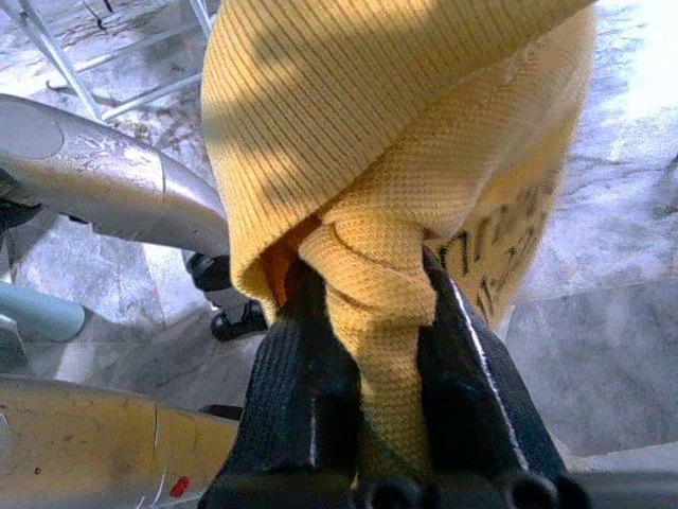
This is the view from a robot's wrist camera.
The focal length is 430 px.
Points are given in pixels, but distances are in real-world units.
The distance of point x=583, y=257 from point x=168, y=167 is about eighty-six centimetres.
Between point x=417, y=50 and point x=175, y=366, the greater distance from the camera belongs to point x=175, y=366.
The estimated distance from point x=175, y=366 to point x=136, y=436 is sixty-four centimetres.
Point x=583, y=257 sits ninety-three centimetres from the camera.
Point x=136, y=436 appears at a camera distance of thirty centimetres.
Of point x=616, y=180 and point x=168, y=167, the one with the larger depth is point x=616, y=180.
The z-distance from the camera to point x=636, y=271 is ninety-one centimetres.
